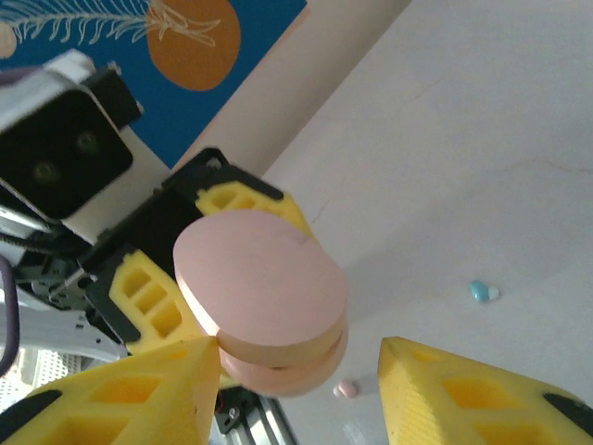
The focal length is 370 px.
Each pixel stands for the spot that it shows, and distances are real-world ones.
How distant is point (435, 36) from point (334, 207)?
1.089ft

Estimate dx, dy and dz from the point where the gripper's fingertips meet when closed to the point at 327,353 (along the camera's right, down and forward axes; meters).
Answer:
(0.008, 0.002, 0.005)

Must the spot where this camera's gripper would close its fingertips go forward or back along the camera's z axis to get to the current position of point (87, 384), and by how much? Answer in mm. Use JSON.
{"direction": "back", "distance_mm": 29}

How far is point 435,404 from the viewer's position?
6.0cm

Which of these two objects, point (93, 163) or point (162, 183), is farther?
point (162, 183)

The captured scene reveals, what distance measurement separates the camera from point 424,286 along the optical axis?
40.5cm

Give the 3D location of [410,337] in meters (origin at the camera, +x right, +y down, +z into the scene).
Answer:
(0.124, 0.124, 0.389)

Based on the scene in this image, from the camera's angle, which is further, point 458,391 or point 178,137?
point 178,137

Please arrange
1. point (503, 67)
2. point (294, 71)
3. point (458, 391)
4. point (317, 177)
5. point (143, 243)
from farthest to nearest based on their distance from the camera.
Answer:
point (294, 71), point (317, 177), point (503, 67), point (143, 243), point (458, 391)

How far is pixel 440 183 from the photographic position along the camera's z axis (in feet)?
1.493

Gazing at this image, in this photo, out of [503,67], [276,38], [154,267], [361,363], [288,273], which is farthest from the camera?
[276,38]

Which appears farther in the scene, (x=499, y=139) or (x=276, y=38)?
(x=276, y=38)

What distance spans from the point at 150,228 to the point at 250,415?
0.398 metres

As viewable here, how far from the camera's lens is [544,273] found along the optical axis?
13.28 inches

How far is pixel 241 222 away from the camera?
12.1cm

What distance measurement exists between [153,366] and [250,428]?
456mm

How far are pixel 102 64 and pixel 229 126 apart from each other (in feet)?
0.759

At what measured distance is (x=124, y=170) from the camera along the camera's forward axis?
148mm

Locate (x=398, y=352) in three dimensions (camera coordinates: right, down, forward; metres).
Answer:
(0.023, 0.028, 0.079)

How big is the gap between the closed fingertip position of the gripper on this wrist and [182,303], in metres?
0.051

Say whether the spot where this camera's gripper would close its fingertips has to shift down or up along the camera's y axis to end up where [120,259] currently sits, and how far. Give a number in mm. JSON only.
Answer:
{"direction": "up", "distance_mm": 19}

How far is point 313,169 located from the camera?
63.0cm

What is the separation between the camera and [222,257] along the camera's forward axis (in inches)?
4.28

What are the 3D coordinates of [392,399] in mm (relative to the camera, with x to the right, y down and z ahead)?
(22, 40, 83)

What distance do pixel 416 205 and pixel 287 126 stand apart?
38.5 centimetres

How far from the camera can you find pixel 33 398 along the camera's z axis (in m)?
0.061

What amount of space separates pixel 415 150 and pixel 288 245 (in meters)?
0.440
